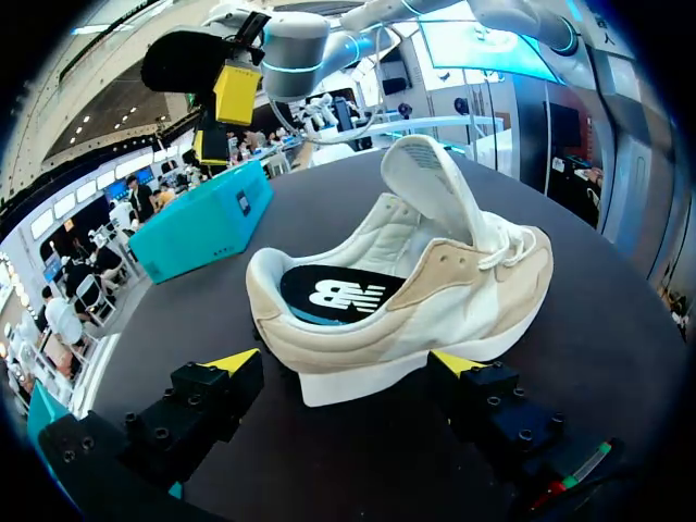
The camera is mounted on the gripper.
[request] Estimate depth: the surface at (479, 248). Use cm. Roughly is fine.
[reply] ~11 centimetres
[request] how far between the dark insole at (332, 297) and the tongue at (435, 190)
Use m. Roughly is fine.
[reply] ~0.10 metres
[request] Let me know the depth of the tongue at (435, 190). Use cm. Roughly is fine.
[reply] ~14 centimetres
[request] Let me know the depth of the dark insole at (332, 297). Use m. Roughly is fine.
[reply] ~0.15 metres
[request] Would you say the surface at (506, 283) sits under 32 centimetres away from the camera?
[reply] yes
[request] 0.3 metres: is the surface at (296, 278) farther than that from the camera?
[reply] no
